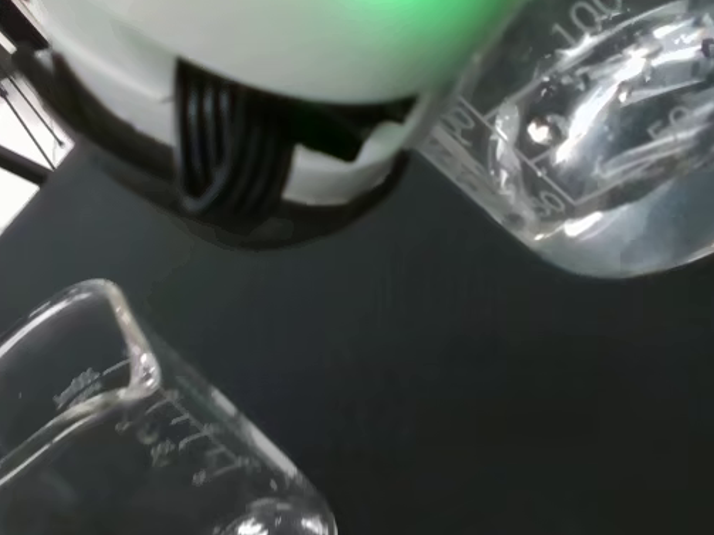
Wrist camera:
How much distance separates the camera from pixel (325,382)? Maybe 31 cm.
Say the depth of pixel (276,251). Its depth is about 41 cm.
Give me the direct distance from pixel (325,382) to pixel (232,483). They're about 9 cm apart.
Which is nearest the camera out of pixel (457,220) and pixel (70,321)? Pixel (70,321) sits closer.
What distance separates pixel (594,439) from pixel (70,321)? ~14 cm
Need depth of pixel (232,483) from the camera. 22 cm from the camera.
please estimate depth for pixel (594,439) Maybe 23 cm.
